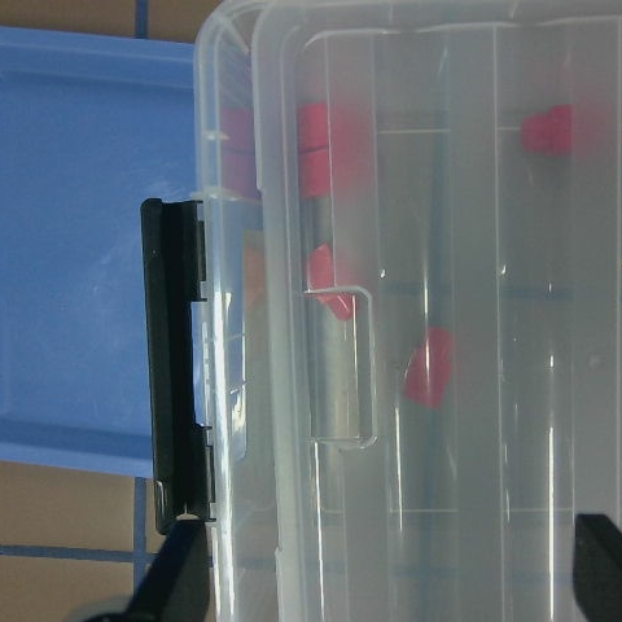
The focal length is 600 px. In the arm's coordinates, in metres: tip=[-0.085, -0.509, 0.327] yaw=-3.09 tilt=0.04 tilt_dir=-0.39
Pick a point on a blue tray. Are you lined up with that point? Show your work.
Blue tray: pixel (58, 128)
Going straight down, the gripper lands at: (370, 348)
Gap right in the picture ~ -0.246 m
Gap up in the picture ~ 0.178 m
Picture right, in the arm's axes = (cos(yaw), sin(yaw)) = (cos(-3.09), sin(-3.09)) = (-0.999, -0.052)
Picture up, in the arm's axes = (-sin(yaw), cos(yaw)) = (0.052, -0.999)
Move = gap right * picture right + gap up * picture up = -0.246 * (-0.999, -0.052) + 0.178 * (0.052, -0.999) = (0.255, -0.165) m
New position = tip + move = (-0.085, -0.509) + (0.255, -0.165) = (0.170, -0.674) m
Length of the move = sqrt(0.255**2 + (-0.165)**2) = 0.304 m
Lined up (within 0.02 m)? 0.304 >= 0.02, so no
